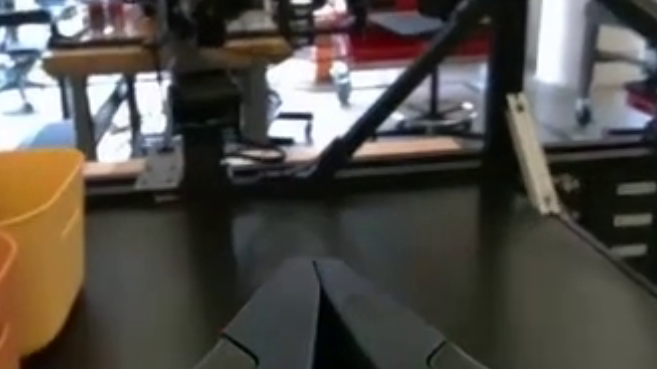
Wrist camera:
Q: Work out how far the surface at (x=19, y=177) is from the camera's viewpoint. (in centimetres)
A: Its depth is about 59.6 cm.
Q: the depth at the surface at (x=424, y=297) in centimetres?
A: Estimated at 56.9 cm.
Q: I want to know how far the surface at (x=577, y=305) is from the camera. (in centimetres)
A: Looks like 55.4 cm.
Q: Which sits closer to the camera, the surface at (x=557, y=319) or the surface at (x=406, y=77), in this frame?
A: The surface at (x=557, y=319) is the nearer one.
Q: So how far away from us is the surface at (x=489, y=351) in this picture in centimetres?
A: About 49.4 cm.
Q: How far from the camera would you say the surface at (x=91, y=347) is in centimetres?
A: Approximately 49.6 cm.
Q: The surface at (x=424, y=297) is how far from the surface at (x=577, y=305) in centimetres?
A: ~12.1 cm
